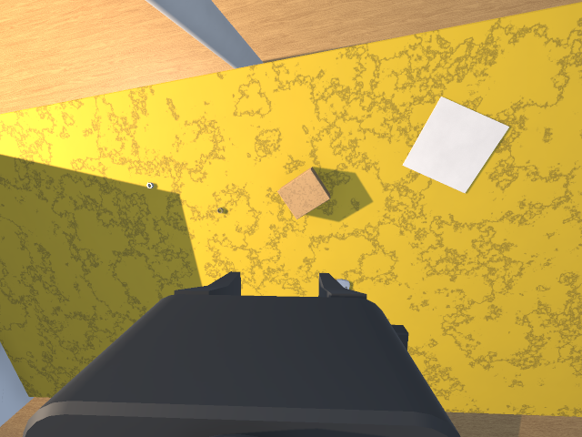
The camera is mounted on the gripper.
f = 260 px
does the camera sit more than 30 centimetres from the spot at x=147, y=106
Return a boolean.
True
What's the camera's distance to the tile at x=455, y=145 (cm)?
37.7 centimetres.
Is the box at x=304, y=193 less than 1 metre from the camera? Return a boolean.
True
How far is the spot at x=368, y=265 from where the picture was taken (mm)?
451 millimetres.
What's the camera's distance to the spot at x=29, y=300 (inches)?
23.2 inches.
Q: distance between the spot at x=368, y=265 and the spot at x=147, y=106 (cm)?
45.6 centimetres.
